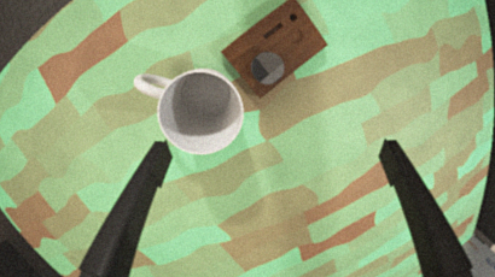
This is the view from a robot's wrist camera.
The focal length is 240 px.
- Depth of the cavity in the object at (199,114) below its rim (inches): 3 inches
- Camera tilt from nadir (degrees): 23°
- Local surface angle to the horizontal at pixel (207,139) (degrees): 85°
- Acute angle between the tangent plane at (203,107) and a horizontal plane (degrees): 0°
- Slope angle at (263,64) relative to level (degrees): 0°
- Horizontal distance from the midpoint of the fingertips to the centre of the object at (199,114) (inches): 2 inches
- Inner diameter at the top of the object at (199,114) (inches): 3 inches
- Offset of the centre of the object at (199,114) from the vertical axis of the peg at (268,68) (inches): 3 inches
